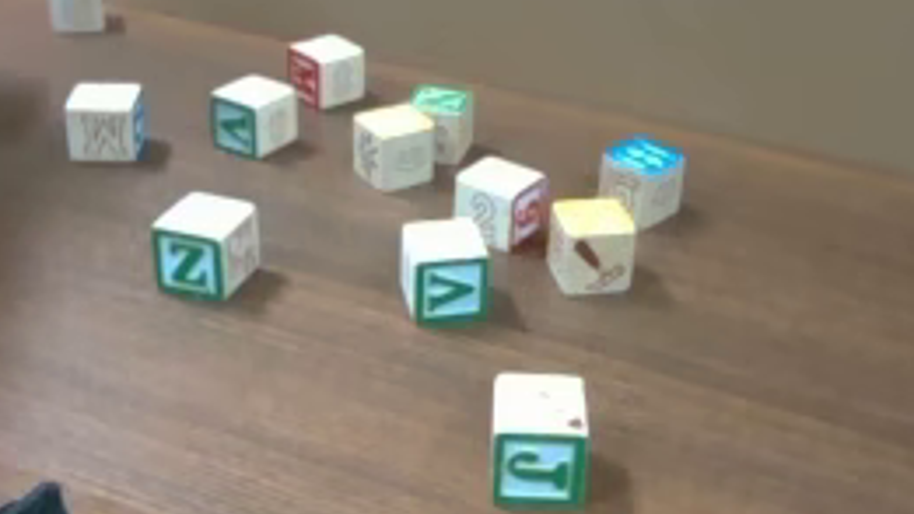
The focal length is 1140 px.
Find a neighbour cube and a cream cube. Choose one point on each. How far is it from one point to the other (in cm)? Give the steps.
Neighbour cube: pixel (208, 229), depth ~ 44.2 cm
Cream cube: pixel (499, 187), depth ~ 50.0 cm
Difference in the image plane ~ 10.8 cm
Depth difference = 50.0 - 44.2 = 5.8 cm
Total distance = sqrt(difference in the image plane**2 + depth difference**2) = sqrt(10.8**2 + 5.8**2) = 12.3 cm
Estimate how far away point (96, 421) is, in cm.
37.9
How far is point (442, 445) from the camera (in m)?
0.385
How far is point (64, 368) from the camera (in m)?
0.402
